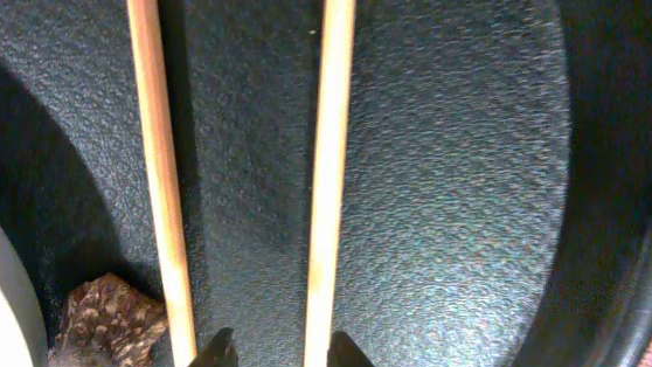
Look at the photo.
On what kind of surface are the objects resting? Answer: The objects are resting on a dark surface with a fine, pebbled texture.
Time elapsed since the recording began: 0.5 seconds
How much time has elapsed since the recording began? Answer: The elapsed time is 0.5 seconds.
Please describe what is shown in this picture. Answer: The picture shows two long, thin, pale wooden sticks lying roughly side by side, with a rough brown object at the lower left, part of a smooth white object at the left edge, and two dark gripper tips at the bottom.
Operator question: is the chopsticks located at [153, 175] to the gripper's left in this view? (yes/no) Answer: Yes.
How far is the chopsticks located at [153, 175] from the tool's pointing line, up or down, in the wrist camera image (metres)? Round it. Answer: 0.04 m up.
